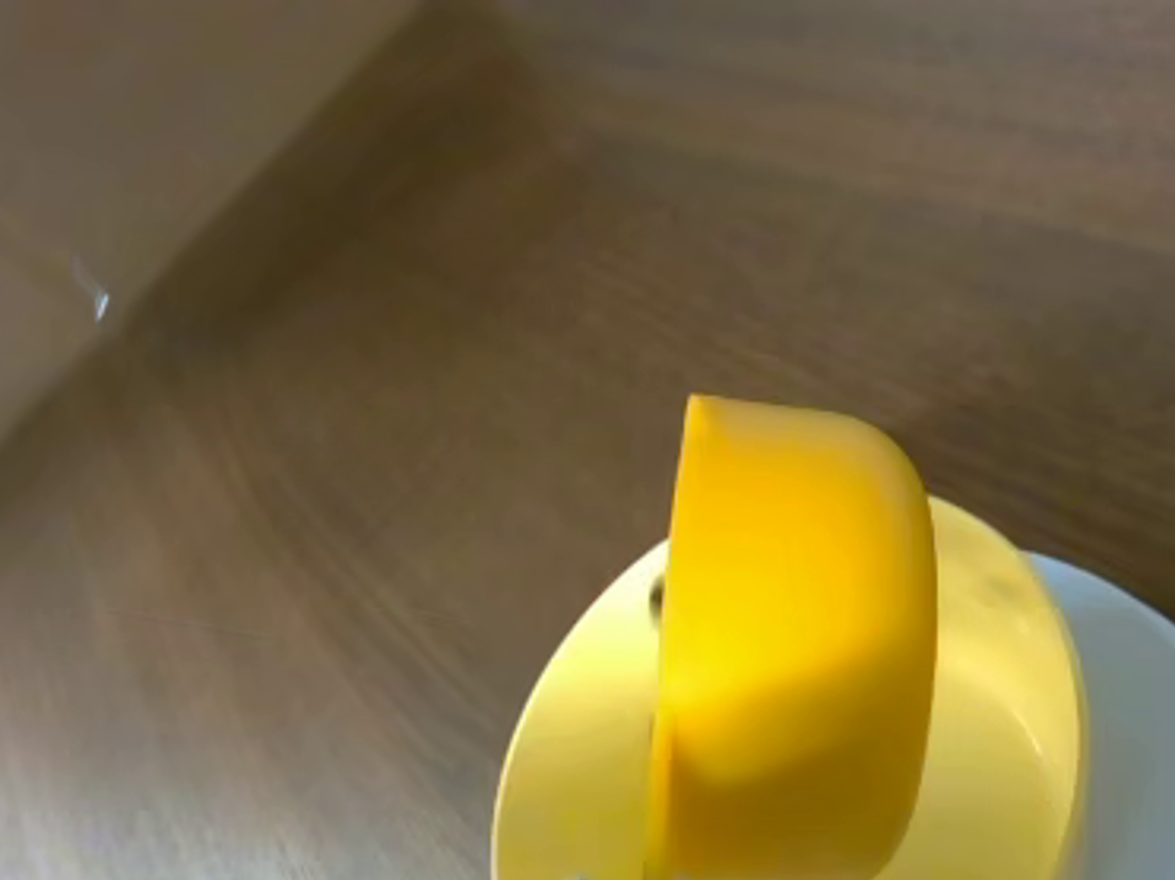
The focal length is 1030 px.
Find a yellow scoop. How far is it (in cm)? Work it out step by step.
Location: (799, 574)
Edges: (665, 654), (933, 674)
Apparent span = sqrt((933 - 665)**2 + (674 - 654)**2) = 269 px
Physical span ~ 2.9 cm
Depth = focal length * physical span / apparent span = 1030 * 2.9 / 269 = 11.1 cm
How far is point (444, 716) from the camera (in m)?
0.367
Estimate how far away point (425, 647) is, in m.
0.393
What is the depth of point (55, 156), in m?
0.749
